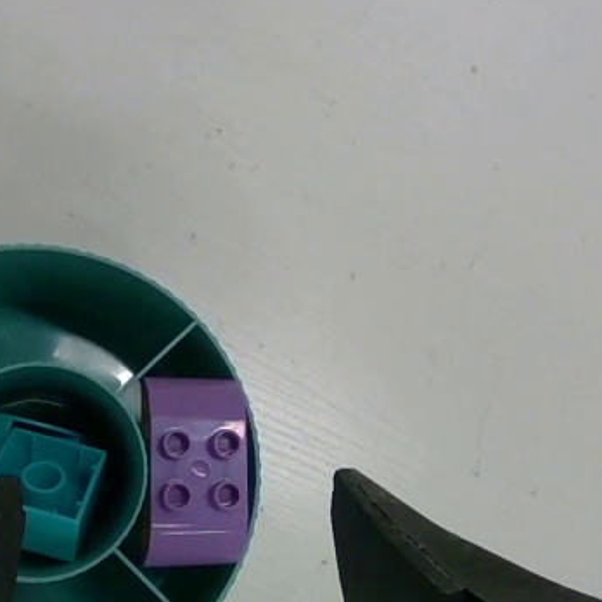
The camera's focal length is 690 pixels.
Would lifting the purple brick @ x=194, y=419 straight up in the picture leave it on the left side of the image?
yes
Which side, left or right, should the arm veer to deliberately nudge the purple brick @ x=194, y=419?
left
